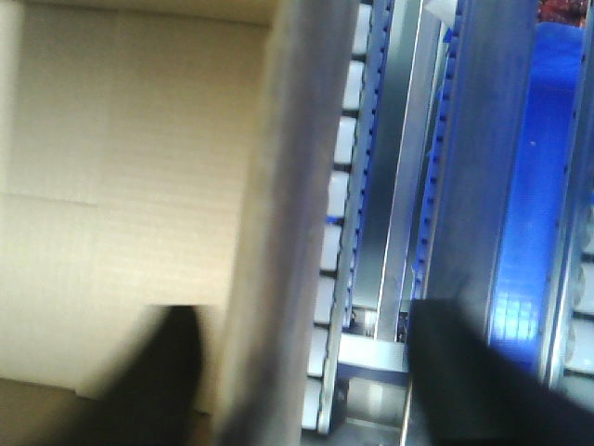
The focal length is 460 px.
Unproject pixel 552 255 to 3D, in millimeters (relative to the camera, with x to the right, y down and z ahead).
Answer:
(166, 31, 298)

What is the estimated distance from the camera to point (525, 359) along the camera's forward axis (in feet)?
0.91

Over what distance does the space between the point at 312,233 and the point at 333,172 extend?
0.23m

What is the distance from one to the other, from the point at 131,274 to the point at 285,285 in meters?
0.25

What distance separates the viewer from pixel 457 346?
0.09m

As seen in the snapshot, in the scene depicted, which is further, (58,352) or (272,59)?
(58,352)

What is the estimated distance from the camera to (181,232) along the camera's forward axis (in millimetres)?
296

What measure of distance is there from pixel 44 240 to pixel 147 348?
259 mm

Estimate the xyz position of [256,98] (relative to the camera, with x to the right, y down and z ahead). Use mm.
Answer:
(-25, -69, 289)

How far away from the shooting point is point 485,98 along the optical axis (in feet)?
0.87

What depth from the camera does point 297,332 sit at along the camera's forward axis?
8.2 centimetres

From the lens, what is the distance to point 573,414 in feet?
0.22

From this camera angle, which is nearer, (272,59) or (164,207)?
(272,59)

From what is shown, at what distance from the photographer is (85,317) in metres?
0.30

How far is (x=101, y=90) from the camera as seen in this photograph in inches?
12.05

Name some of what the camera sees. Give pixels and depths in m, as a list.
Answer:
- roller track (343, 185): 0.311 m

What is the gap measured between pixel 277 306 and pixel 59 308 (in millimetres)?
285
